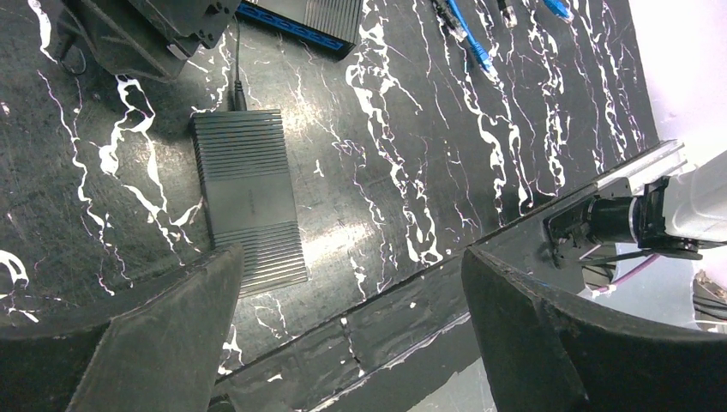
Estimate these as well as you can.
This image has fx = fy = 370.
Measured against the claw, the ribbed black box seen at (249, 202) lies left.
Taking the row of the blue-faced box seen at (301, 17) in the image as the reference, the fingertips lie below it.
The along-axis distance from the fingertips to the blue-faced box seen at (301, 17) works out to 0.234m.
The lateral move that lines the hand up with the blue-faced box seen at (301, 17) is 0.044m to the left.
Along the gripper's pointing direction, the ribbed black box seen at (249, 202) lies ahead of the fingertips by 0.102m.
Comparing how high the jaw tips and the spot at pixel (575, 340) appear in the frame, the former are higher.
